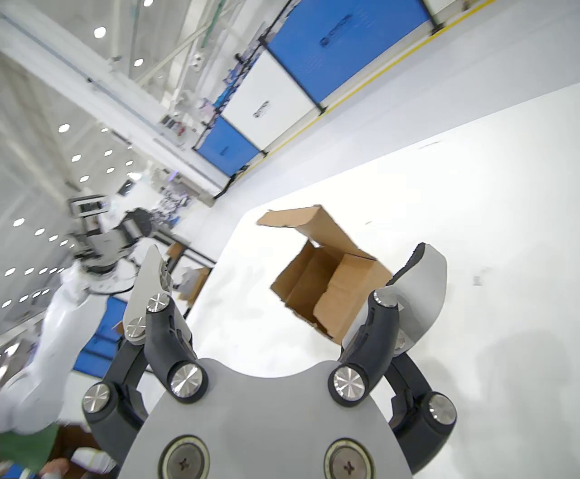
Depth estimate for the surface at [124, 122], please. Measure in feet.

11.0 feet.

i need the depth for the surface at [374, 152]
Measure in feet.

5.1 feet.

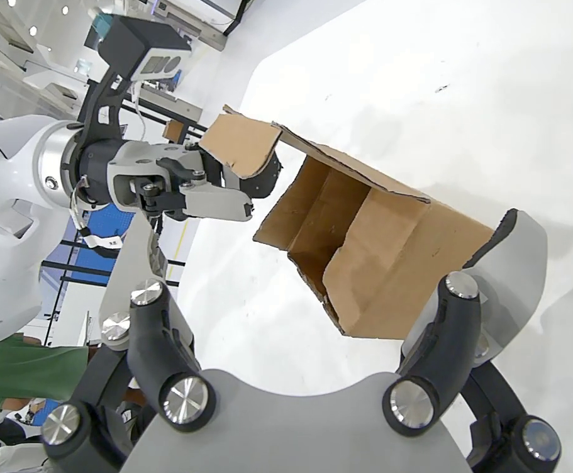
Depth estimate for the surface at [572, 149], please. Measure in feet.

0.5 feet.

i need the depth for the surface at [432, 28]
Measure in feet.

0.8 feet.

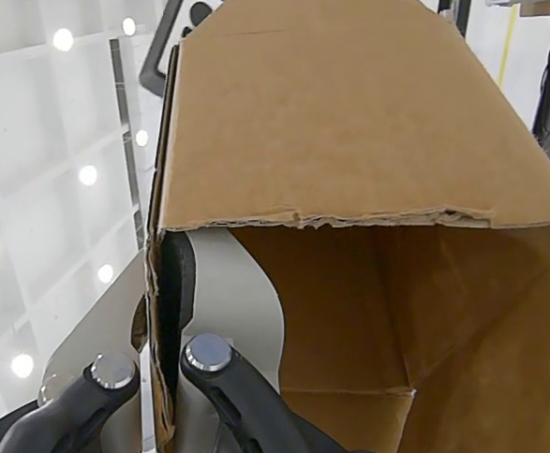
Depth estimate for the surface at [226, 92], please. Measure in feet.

0.4 feet.

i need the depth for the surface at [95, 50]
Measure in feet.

15.0 feet.

